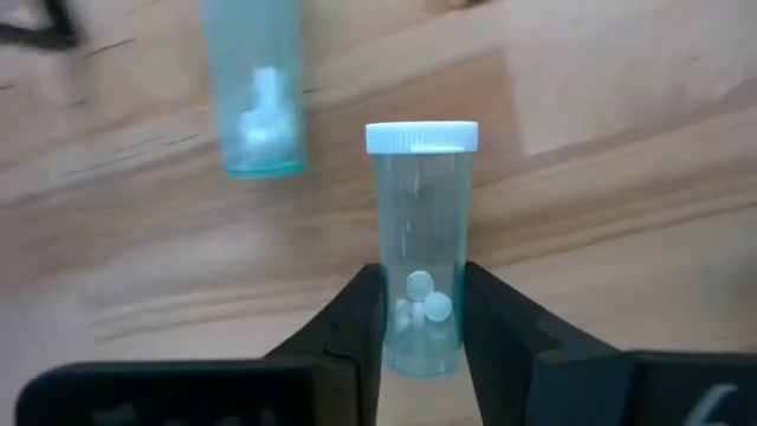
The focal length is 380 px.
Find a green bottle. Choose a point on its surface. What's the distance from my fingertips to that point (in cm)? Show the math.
Where the fingertips would meet: pixel (424, 278), depth ≈ 10.9 cm
Green bottle: pixel (420, 262), depth ≈ 9.6 cm
Forward = object depth − fingertip depth = 9.6 − 10.9 = -1.3 cm
Right of the fingertips ≈ -0.2 cm
Down from the fingertips ≈ -0.6 cm
Total distance = √(forward² + right² + down²) = √((-1.3)² + (-0.2)² + (-0.6)²) = 1.4 cm
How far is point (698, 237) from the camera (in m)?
0.113
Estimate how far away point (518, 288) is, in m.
0.123
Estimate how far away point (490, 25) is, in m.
0.110
